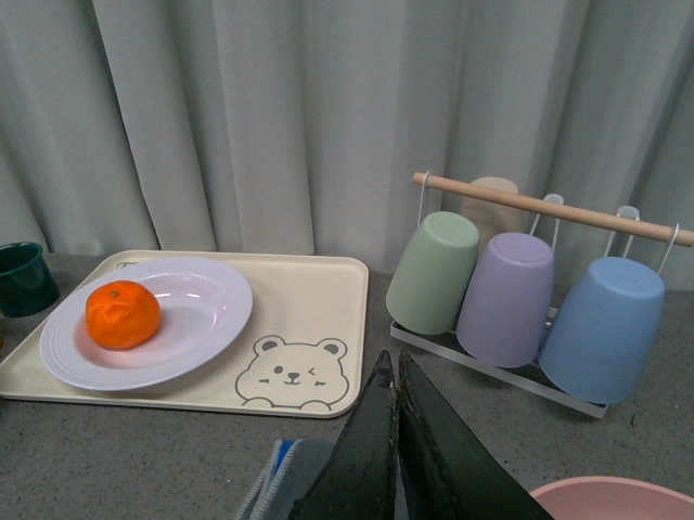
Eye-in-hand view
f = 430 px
- So how far is the point at <582, 384> from the point at <341, 42> in meters? Just the number.
= 0.413
- Calculate the distance from the point at <153, 150> to the point at <315, 384>. I need it in meters. Just the number.
= 0.349
- What depth would a depth sensor at the camera report for the point at <582, 384> in meters? Just the number.
= 0.354
- Hey, which is nearer the camera, the point at <662, 264> or the point at <315, 384>?
= point at <662, 264>
- Which is the closer of the two, the point at <103, 251> or the point at <279, 184>?
= point at <279, 184>
- From the camera, how far is the point at <341, 42> in meters? Just the number.
= 0.469
- Based on this photo, what's the distance between the point at <662, 264> and the point at <279, 184> in meters? Just the number.
= 0.417
